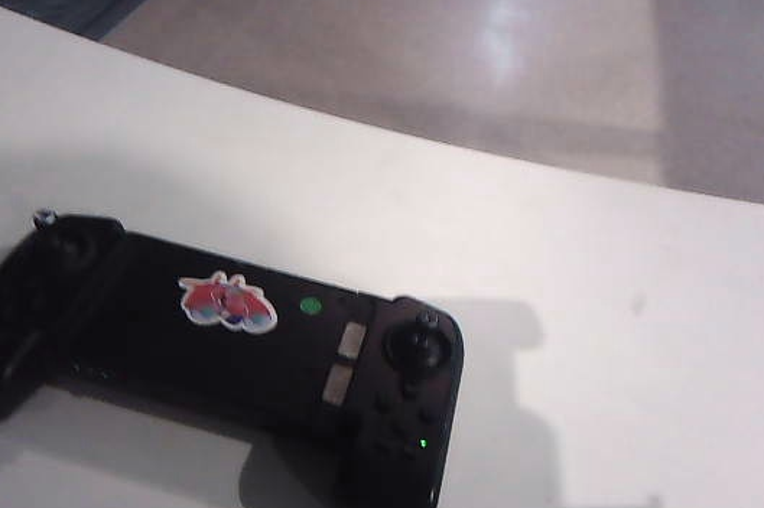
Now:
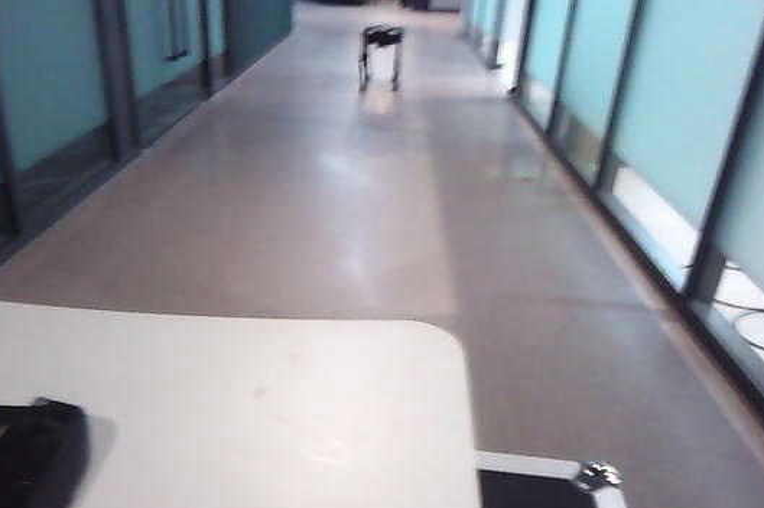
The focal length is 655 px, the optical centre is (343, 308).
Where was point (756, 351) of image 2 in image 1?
out of view
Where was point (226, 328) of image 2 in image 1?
[564, 185]
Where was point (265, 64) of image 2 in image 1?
out of view
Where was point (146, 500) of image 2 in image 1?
[531, 458]
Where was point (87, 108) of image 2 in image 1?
out of view
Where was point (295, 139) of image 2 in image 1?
out of view
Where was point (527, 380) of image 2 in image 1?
hidden
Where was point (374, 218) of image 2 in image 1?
out of view
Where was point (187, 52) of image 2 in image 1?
out of view
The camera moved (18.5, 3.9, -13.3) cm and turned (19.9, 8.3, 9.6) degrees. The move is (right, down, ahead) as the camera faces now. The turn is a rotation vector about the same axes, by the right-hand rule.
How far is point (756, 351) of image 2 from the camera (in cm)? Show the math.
In image 1: out of view, so can't triangulate
Depth by eye ≈ 190.5 cm
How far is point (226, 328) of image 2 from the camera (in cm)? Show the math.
In image 1: (564, 185)
Lens distortion: small
Without the rotation = (564, 185) rotated by (-19.9, -8.3, -9.6) degrees = (457, 389)
Shift in x = 457 - 226 = 231 px
Pixels from centre = 457 - 343 = 114 px
Depth = (focal length · move right - pixels from centre · move ahead) / shift = (655 · 18.5 - 114 · (-13.3)) / 231 = (12117.5 - (-1516.2)) / 231 = 13633.7 / 231 = 59.0 cm
